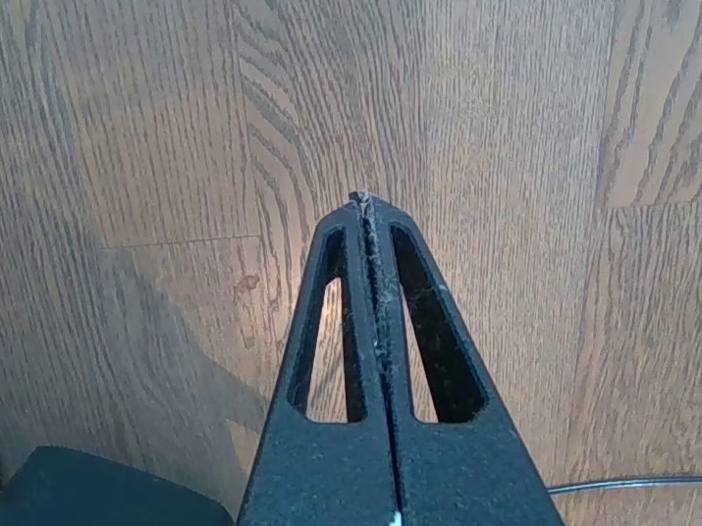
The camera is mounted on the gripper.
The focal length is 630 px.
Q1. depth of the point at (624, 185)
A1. 46.7 cm.

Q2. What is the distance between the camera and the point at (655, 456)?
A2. 57.7 cm.

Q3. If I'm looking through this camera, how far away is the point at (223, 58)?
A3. 41.7 cm.

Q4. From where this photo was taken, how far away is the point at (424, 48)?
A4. 42.0 cm.

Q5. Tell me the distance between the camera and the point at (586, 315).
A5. 51.1 cm.

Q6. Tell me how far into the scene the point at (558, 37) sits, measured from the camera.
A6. 42.1 cm.

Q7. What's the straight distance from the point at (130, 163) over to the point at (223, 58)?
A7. 10.2 cm.

